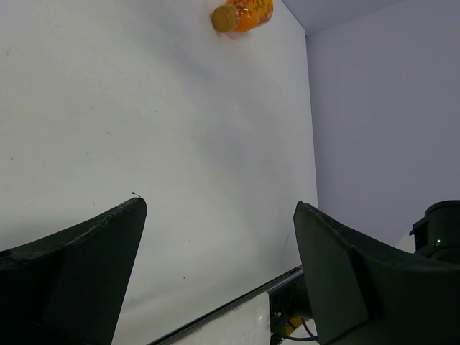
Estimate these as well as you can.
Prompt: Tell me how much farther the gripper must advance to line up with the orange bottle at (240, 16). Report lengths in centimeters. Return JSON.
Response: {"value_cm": 43.2}

